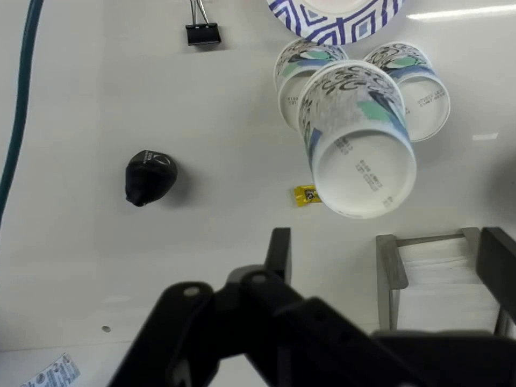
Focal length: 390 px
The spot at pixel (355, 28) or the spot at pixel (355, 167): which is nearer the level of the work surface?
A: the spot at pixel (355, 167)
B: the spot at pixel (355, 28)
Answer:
B: the spot at pixel (355, 28)
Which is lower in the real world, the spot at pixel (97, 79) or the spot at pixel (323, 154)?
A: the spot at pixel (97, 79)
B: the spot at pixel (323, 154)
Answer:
A: the spot at pixel (97, 79)
